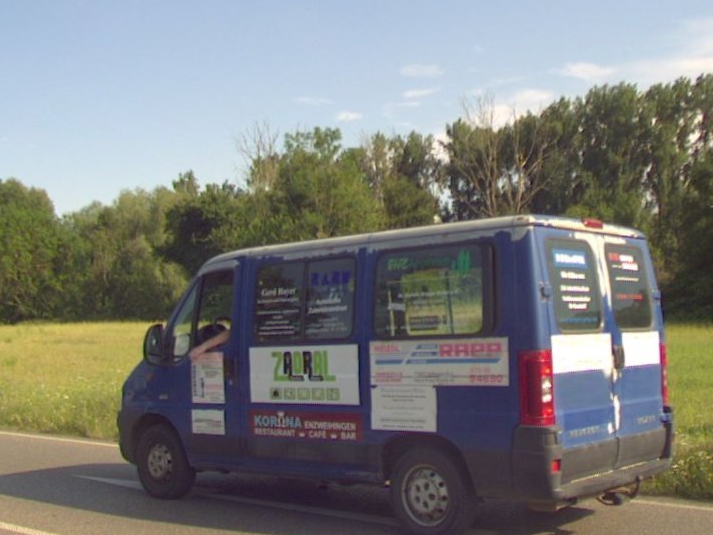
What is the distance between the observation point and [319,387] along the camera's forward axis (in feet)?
23.6

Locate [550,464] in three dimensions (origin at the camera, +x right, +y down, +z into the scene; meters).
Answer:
(1.21, 1.20, 6.22)

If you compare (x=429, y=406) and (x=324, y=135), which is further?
(x=324, y=135)

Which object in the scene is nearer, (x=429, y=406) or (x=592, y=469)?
(x=592, y=469)

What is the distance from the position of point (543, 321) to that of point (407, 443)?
1.30 meters

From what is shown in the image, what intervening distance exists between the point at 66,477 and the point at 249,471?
122 inches

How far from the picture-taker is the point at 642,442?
5.64m

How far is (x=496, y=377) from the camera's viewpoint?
623 centimetres

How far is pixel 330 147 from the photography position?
68130mm

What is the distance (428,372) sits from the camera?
655cm

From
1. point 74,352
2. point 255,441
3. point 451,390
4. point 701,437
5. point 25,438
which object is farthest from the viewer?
point 74,352

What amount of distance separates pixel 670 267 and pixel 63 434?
410 inches

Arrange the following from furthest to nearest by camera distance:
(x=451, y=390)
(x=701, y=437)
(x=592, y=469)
(x=451, y=390)
(x=592, y=469)
(x=701, y=437)

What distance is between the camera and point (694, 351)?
5.49 meters

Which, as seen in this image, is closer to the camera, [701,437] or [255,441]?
[701,437]

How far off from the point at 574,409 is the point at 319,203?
6369cm

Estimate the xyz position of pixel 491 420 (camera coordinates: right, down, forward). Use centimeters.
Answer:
(84, 93, 621)

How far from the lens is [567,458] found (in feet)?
20.3

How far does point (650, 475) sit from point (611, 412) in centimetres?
39

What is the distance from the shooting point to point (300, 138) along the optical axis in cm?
7015

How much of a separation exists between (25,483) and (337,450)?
12.9 feet

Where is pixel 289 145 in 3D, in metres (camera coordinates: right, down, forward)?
(-4.69, -8.17, 69.46)

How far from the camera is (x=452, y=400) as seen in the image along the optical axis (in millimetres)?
6440
